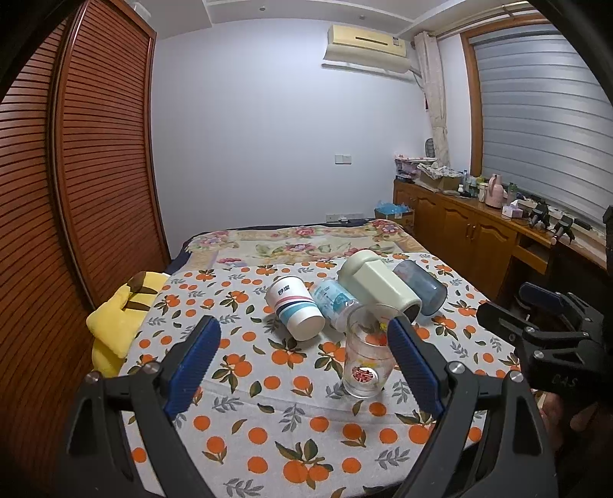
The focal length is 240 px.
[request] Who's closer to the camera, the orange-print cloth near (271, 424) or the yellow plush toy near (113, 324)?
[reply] orange-print cloth
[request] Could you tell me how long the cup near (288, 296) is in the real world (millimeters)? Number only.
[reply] 102
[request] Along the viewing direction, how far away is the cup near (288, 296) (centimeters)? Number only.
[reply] 33.8
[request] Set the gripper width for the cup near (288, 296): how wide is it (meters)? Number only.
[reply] 0.057
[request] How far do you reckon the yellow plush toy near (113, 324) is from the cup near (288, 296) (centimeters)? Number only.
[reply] 45.0
